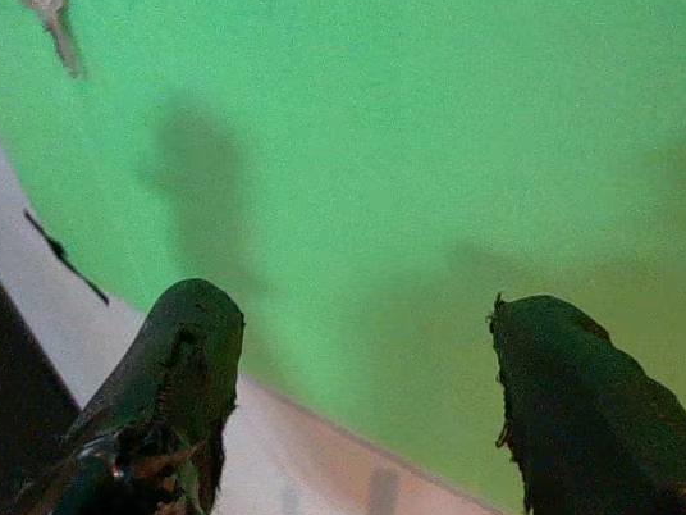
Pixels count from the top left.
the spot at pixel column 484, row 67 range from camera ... 153 millimeters
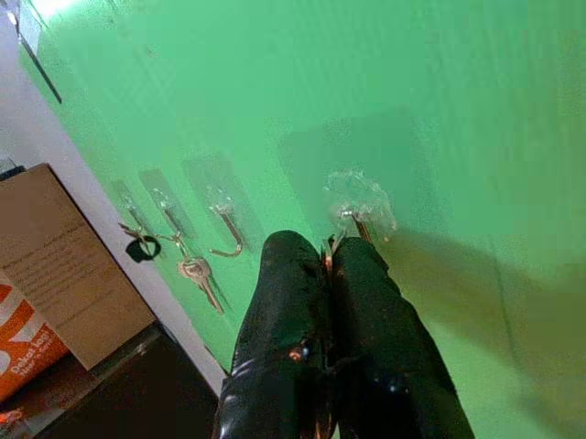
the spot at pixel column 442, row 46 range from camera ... 65 millimeters
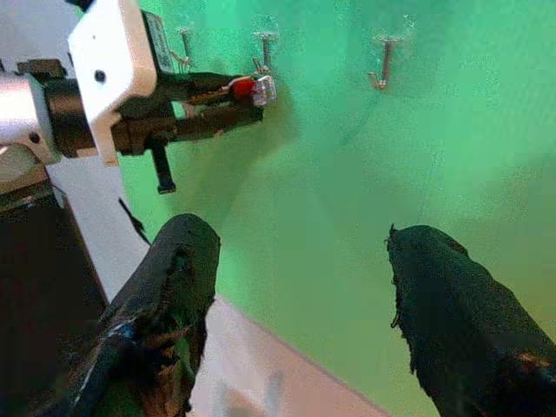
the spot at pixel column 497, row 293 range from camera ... 68 millimeters
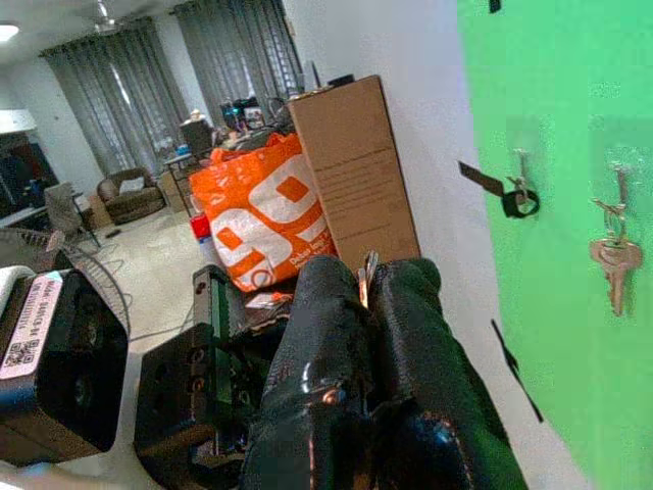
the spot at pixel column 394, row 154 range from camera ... 781 millimeters
